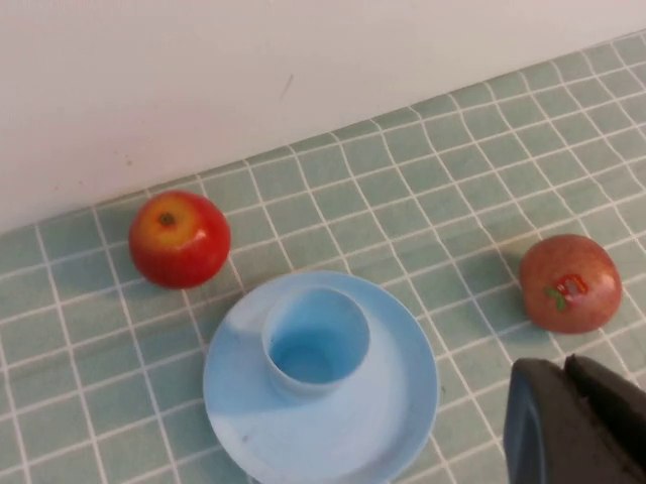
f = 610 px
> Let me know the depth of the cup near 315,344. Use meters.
0.509 m
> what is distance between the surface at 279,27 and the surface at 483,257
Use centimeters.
28.2 cm
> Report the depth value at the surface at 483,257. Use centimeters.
59.0 cm
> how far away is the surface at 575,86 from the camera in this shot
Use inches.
28.6 in
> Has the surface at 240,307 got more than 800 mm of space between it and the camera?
Nope
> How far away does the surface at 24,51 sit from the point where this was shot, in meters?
0.407 m
